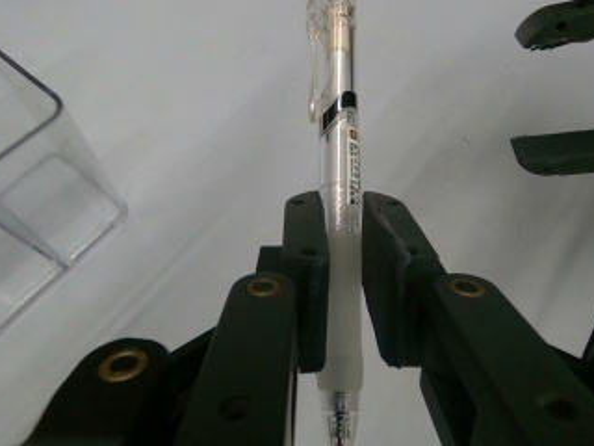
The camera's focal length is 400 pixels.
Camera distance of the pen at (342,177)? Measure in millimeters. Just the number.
99

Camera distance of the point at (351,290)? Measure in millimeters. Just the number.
96

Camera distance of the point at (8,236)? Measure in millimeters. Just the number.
157

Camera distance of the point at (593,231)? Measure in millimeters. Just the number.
245

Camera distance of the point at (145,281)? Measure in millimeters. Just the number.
204

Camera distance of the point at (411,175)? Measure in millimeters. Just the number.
245

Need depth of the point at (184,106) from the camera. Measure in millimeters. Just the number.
245

